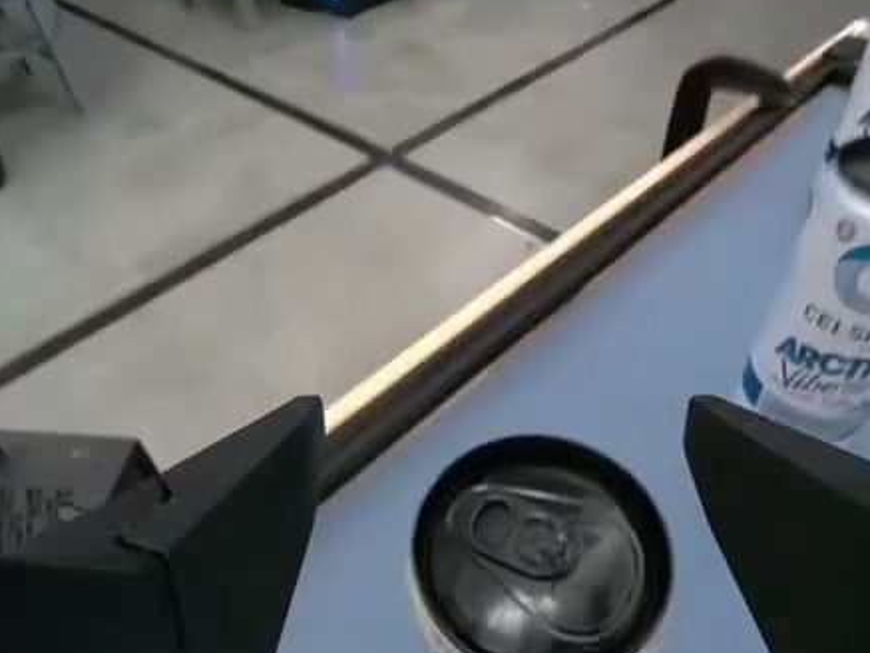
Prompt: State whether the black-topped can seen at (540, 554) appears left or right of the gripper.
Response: Right.

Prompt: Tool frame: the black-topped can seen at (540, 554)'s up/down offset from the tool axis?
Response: Down by 4.2 centimeters.

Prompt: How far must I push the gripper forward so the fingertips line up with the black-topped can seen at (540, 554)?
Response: 1.7 centimeters.

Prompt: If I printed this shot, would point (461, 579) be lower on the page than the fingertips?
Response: Yes.

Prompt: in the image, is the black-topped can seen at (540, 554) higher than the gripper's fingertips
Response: No.

